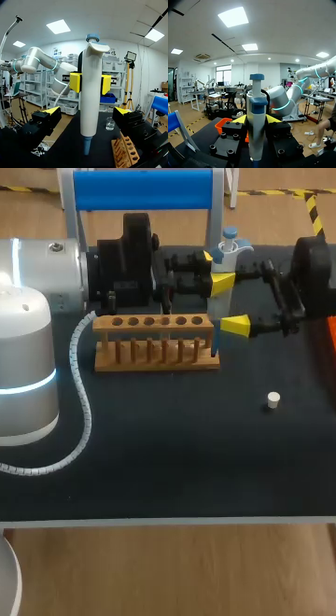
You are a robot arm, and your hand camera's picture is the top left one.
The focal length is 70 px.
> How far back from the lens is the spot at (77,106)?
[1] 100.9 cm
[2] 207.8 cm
2
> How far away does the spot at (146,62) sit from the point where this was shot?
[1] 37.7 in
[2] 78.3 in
2
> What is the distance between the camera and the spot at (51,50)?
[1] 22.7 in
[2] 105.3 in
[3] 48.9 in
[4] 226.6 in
2
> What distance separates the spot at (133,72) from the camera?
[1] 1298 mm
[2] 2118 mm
2
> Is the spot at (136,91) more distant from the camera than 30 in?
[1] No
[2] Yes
2
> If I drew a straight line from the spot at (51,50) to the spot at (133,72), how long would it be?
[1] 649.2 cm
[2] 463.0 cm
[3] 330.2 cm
3
